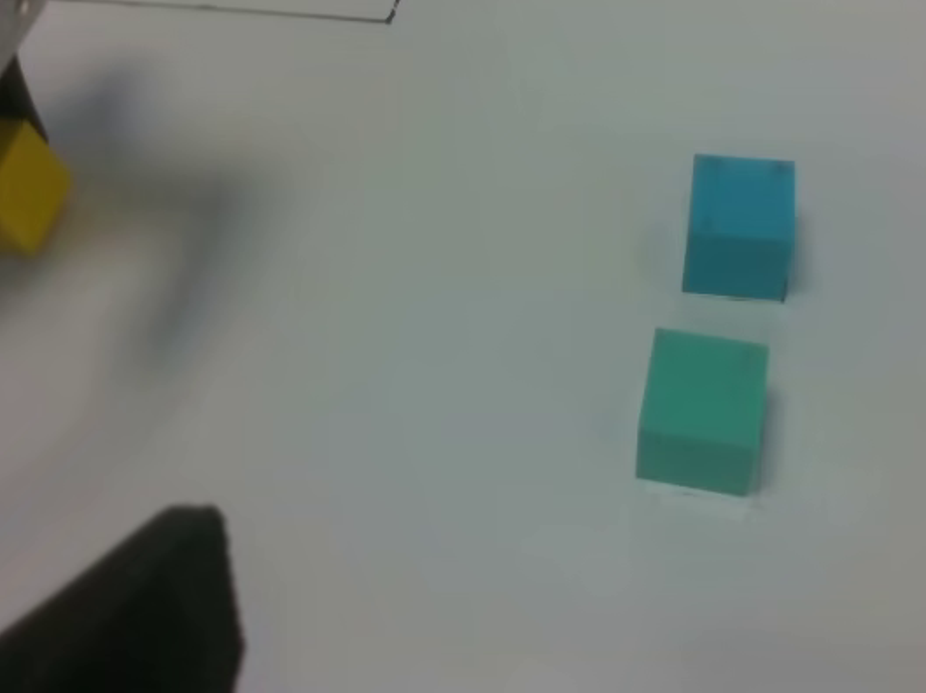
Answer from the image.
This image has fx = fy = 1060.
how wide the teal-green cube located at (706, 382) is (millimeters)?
I'd put it at 40 mm.
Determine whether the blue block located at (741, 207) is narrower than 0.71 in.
No
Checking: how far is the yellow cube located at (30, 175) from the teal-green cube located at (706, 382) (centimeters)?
The distance is about 28.7 cm.
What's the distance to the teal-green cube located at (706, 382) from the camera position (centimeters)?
Roughly 36.5 cm.
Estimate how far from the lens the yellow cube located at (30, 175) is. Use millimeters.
440 mm, roughly.
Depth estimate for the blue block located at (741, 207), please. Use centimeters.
About 40.9 cm from the camera.
